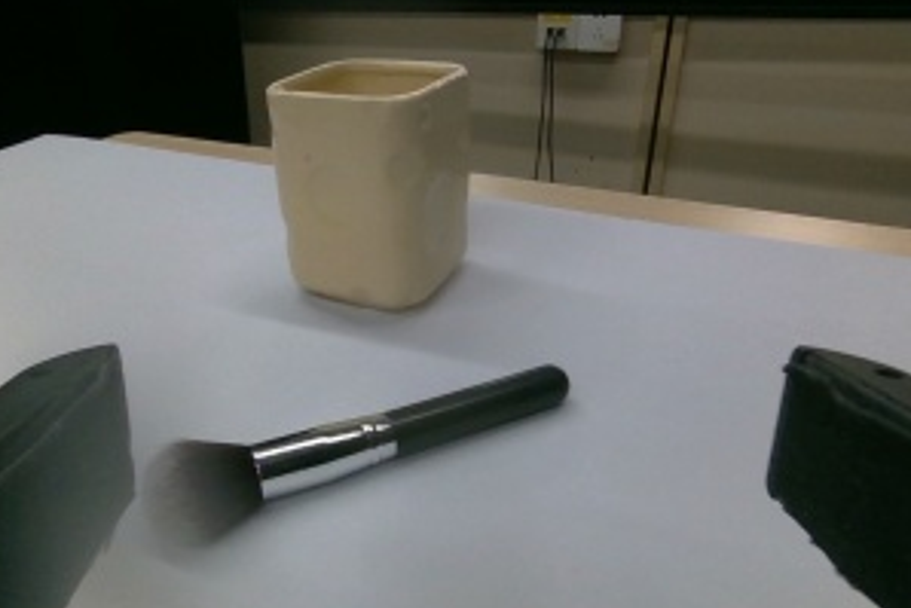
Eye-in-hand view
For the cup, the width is 9.5 cm.
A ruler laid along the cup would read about 13.5 cm.
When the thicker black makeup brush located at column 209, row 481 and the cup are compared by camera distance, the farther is the cup.
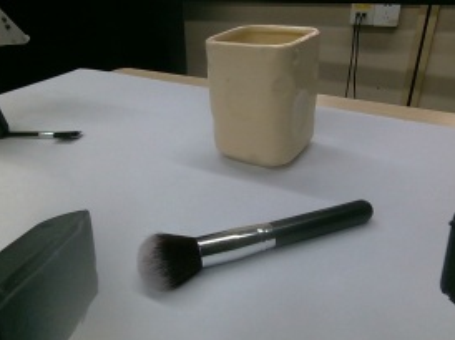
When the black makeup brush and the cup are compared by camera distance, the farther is the cup.
